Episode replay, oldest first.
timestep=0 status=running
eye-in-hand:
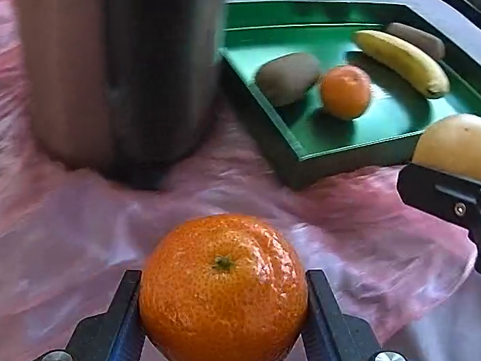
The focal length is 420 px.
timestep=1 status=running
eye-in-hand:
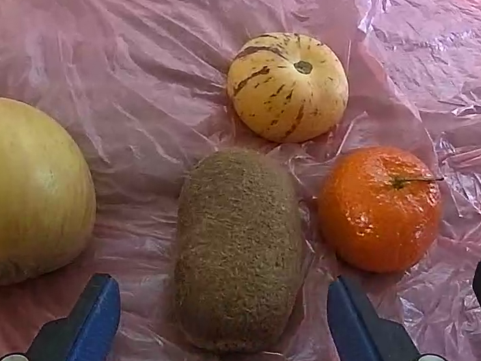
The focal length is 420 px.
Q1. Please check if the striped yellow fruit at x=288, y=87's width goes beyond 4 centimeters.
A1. yep

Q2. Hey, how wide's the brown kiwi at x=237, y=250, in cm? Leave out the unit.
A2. 4.2

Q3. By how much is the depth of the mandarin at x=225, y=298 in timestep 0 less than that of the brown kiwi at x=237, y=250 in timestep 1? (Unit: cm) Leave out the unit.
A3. 3.6

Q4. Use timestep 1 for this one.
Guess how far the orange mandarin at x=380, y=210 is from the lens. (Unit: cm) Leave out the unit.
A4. 13.4

